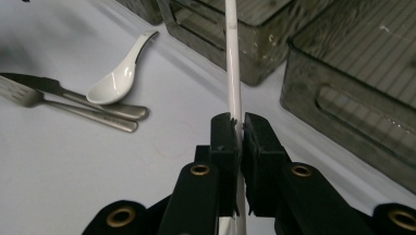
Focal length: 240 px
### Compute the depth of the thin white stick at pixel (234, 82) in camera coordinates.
Somewhere near 0.110 metres.

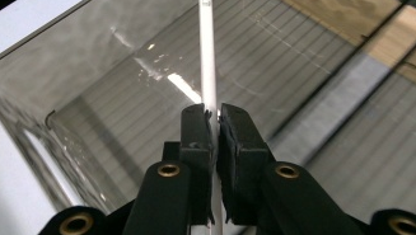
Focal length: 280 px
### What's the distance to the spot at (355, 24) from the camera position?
About 0.250 metres.

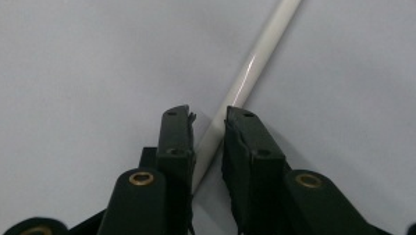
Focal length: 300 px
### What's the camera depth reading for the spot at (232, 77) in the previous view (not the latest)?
0.240 metres or so.

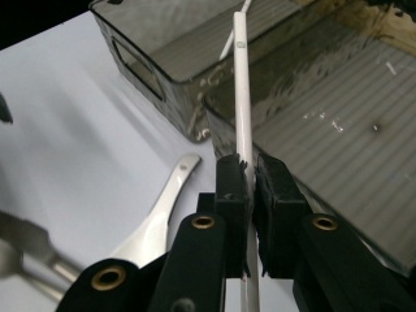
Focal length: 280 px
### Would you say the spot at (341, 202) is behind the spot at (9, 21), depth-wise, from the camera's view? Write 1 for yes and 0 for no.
0

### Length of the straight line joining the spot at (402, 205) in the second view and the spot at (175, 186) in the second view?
Roughly 0.195 metres.

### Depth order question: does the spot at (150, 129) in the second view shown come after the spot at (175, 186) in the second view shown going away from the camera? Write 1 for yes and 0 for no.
1

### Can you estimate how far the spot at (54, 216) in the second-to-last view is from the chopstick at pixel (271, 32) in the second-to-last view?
About 0.108 metres, straight-line.

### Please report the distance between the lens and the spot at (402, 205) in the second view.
0.197 metres.

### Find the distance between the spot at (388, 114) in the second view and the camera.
0.223 metres or so.

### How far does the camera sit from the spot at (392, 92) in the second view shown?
Roughly 0.231 metres.

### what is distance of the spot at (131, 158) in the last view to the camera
Looks like 0.261 metres.

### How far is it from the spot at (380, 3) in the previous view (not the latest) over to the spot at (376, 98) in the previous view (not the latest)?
~0.042 metres

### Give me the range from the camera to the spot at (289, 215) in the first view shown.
Estimated at 0.067 metres.

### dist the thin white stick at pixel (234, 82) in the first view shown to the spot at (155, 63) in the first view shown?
Approximately 0.195 metres.

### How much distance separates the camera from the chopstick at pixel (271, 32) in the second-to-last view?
Its depth is about 0.125 metres.

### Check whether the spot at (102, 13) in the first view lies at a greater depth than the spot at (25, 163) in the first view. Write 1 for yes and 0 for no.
1

